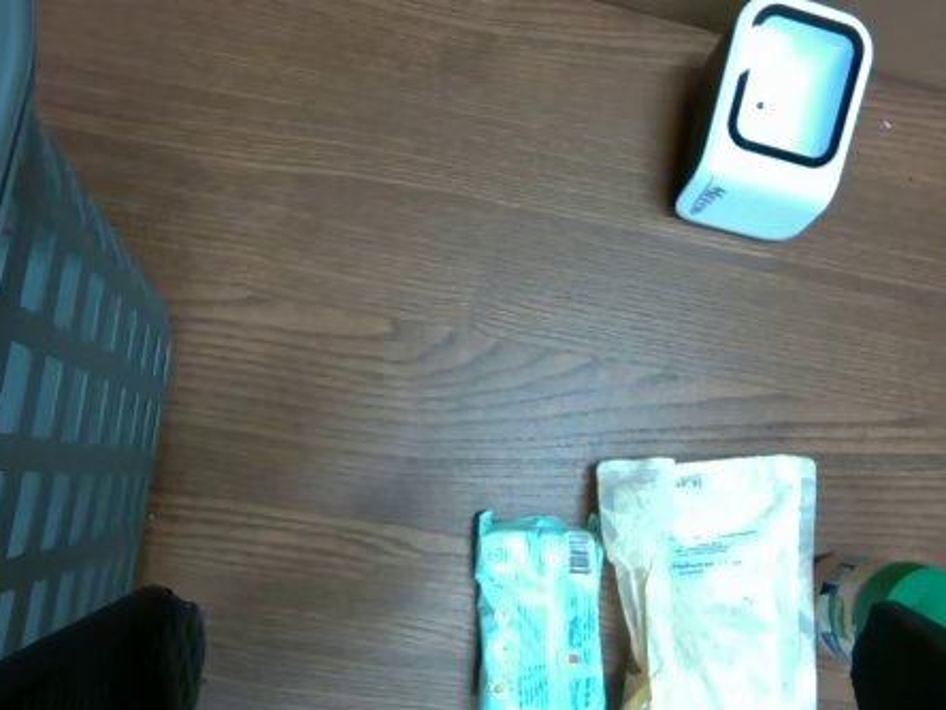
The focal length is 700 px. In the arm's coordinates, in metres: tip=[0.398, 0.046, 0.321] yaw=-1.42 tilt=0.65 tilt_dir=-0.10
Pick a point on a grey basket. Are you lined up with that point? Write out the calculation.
Grey basket: at (5, 323)
Where the gripper would land if lowered vertically: (417, 531)
Gap right in the image: about -0.121 m
Gap up in the image: about 0.062 m
Image right, in the arm's axes = (cos(yaw), sin(yaw)) = (cos(-1.42), sin(-1.42)) = (0.150, -0.989)
Image up, in the arm's axes = (-sin(yaw), cos(yaw)) = (0.989, 0.150)
Move = gap right * image right + gap up * image up = -0.121 * (0.150, -0.989) + 0.062 * (0.989, 0.150) = (0.043, 0.129) m
Target = tip + move = (0.398, 0.046) + (0.043, 0.129) = (0.441, 0.175) m
Distance to move = sqrt(0.043^2 + 0.129^2) = 0.136 m
Lined up (within 0.02 m)? 0.136 >= 0.02, so no
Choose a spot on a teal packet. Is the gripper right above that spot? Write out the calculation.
Teal packet: at (542, 555)
Where the gripper would land if lowered vertically: (417, 531)
Gap right in the image: about 0.071 m
Gap up in the image: about -0.013 m
Image right, in the arm's axes = (cos(yaw), sin(yaw)) = (cos(-1.42), sin(-1.42)) = (0.150, -0.989)
Image up, in the arm's axes = (-sin(yaw), cos(yaw)) = (0.989, 0.150)
Move = gap right * image right + gap up * image up = 0.071 * (0.150, -0.989) + (-0.013) * (0.989, 0.150) = (-0.002, -0.072) m
Target = tip + move = (0.398, 0.046) + (-0.002, -0.072) = (0.396, -0.026) m
Distance to move = sqrt((-0.002)^2 + (-0.072)^2) = 0.072 m
Lined up (within 0.02 m)? 0.072 >= 0.02, so no
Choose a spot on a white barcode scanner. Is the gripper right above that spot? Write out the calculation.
White barcode scanner: at (787, 71)
Where the gripper would land if lowered vertically: (417, 531)
Gap right in the image: about 0.206 m
Gap up in the image: about 0.274 m
Image right, in the arm's axes = (cos(yaw), sin(yaw)) = (cos(-1.42), sin(-1.42)) = (0.150, -0.989)
Image up, in the arm's axes = (-sin(yaw), cos(yaw)) = (0.989, 0.150)
Move = gap right * image right + gap up * image up = 0.206 * (0.150, -0.989) + 0.274 * (0.989, 0.150) = (0.302, -0.163) m
Target = tip + move = (0.398, 0.046) + (0.302, -0.163) = (0.700, -0.117) m
Distance to move = sqrt(0.302^2 + (-0.163)^2) = 0.343 m
Lined up (within 0.02 m)? 0.343 >= 0.02, so no
